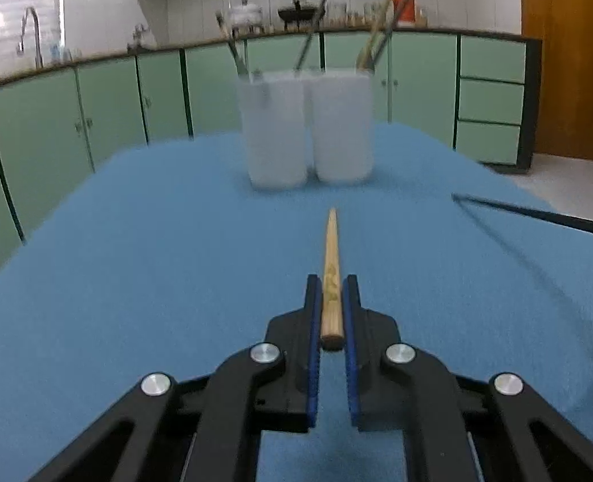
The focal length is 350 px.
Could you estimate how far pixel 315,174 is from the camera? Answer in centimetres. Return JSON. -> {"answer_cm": 42.1}
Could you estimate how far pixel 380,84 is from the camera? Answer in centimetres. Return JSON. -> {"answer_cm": 171.1}
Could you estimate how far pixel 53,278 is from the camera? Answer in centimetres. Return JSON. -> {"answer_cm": 25.9}
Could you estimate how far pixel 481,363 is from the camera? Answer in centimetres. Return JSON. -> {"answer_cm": 16.3}
